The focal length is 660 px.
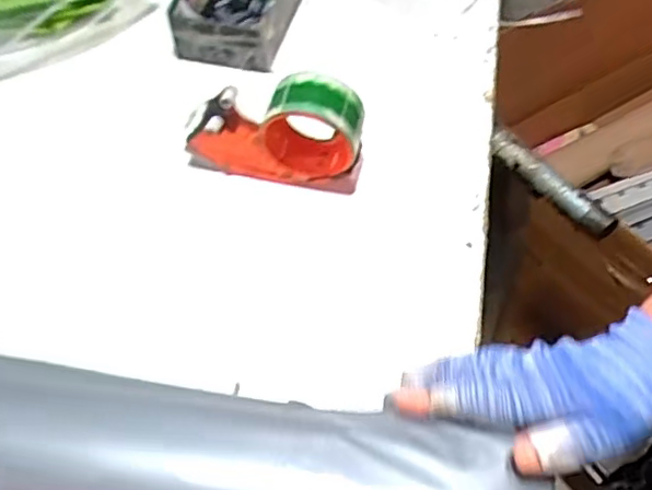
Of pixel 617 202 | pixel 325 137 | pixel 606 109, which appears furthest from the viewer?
pixel 606 109

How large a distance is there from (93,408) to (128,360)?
417 millimetres

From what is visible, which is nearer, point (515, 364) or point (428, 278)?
point (515, 364)

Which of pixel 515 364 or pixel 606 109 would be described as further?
pixel 606 109

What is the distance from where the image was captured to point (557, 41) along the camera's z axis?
1221 millimetres

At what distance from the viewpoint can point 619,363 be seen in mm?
393

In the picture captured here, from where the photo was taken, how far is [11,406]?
40.0cm

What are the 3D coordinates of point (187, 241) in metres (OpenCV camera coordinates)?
(-0.159, -0.004, 0.756)

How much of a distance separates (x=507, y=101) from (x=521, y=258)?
496 millimetres

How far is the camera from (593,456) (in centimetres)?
36.6

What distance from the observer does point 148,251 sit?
741 mm

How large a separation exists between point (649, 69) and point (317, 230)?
3.365 feet

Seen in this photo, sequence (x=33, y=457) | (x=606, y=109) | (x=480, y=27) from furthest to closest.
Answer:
1. (x=606, y=109)
2. (x=480, y=27)
3. (x=33, y=457)

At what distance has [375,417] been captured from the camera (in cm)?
40.9

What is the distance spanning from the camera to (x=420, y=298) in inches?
37.92

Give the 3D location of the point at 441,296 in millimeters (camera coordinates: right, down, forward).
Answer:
(169, 76, 960)

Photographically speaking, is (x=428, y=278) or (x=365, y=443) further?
(x=428, y=278)

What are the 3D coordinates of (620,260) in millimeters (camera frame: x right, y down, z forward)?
(356, 19, 793)

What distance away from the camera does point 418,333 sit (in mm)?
988

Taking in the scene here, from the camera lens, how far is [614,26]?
1.296 meters

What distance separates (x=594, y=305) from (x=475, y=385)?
588 millimetres

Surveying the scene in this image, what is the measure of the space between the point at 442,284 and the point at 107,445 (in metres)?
0.637

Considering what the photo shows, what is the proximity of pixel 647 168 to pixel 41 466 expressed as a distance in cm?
129.3
